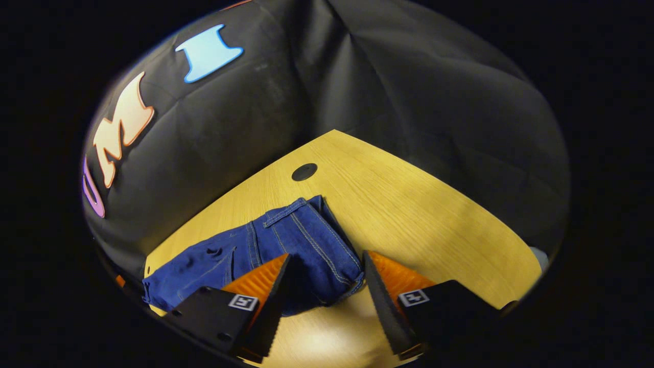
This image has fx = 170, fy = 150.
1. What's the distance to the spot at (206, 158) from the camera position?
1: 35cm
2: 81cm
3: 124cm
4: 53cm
1
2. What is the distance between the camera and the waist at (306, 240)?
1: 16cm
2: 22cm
1
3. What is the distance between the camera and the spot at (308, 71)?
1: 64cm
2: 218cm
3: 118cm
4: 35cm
4
